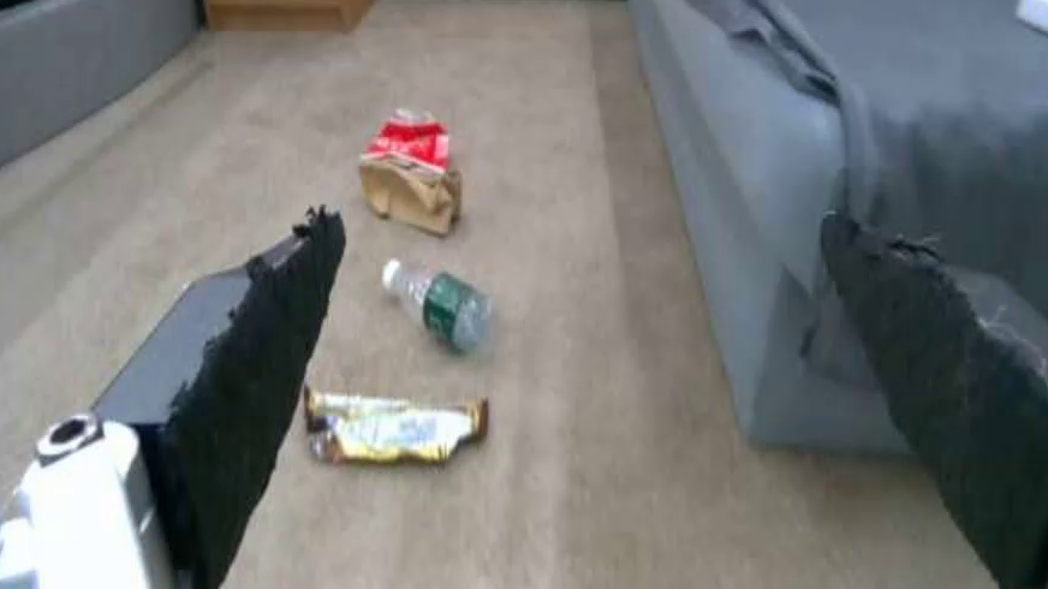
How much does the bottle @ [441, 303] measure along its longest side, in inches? Best guess, 6.4 in.
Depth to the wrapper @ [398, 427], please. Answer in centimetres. Roughly 63.9 cm.
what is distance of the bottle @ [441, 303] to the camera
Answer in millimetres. Roughly 721 mm.
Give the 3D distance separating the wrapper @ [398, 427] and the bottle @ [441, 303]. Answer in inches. Looks like 5.1 in.
